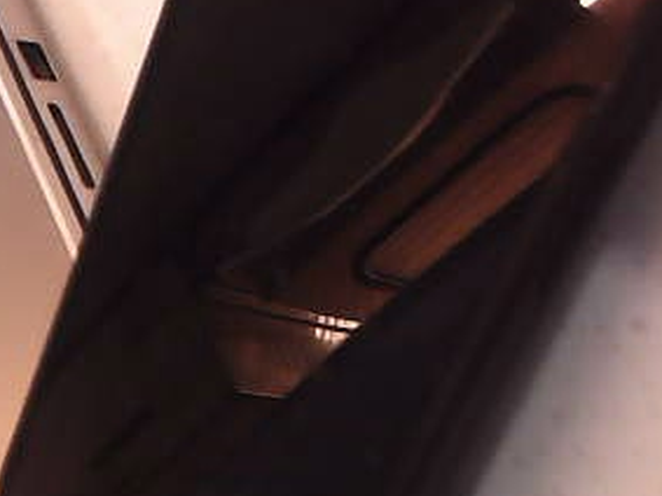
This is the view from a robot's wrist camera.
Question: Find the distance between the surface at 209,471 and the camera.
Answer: 16.3 centimetres.

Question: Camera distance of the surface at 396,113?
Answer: 14.7 centimetres.

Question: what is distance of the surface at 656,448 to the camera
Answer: 12.8 centimetres.

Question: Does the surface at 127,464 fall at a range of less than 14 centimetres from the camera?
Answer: Nope.

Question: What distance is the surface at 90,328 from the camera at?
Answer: 18.0 centimetres.

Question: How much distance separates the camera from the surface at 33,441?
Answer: 18.5 centimetres.

